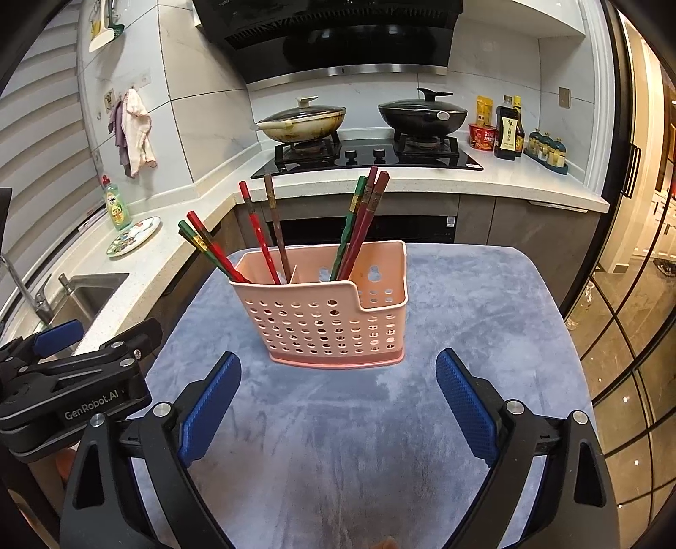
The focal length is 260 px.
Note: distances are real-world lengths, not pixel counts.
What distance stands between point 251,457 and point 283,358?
0.142m

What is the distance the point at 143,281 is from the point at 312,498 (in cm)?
48.9

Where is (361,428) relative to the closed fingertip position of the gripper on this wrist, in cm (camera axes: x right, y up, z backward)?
(2.4, -12.6, -13.4)

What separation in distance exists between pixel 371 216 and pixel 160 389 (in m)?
0.396

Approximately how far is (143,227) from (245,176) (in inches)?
15.55

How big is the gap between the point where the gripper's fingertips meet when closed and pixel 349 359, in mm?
197

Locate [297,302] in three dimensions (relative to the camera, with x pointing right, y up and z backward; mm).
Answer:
(-41, -18, -256)

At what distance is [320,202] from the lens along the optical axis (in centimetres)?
72.6

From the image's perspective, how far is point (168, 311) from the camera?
48.6 centimetres

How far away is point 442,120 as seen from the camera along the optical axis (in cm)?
65.6

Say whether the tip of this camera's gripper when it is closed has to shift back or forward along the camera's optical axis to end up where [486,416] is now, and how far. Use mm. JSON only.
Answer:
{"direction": "back", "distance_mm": 64}

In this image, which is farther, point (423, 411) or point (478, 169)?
point (478, 169)

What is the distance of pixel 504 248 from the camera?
1.535 feet

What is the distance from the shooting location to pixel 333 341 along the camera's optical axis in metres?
0.294

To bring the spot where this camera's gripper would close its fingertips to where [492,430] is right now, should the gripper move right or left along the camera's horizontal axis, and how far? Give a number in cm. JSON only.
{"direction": "right", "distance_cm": 4.5}

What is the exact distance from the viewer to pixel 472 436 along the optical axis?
69 mm

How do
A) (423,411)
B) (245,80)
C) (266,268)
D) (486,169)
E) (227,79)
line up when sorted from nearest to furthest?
(423,411) → (266,268) → (486,169) → (227,79) → (245,80)

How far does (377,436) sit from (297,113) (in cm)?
88.9

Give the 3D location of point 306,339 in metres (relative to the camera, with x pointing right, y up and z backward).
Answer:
(-0.038, -0.064, -0.297)

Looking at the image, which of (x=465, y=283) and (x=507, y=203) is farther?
(x=507, y=203)

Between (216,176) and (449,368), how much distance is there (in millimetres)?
968

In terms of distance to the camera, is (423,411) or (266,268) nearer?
(423,411)

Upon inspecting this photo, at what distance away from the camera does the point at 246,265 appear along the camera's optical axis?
0.293m

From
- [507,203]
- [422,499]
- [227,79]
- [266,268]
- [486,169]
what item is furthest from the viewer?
[227,79]

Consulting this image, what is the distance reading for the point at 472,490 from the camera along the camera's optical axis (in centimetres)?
18.0

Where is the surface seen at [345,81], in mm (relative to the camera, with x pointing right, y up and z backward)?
(25, 896, -903)

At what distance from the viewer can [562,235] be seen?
66.0 cm
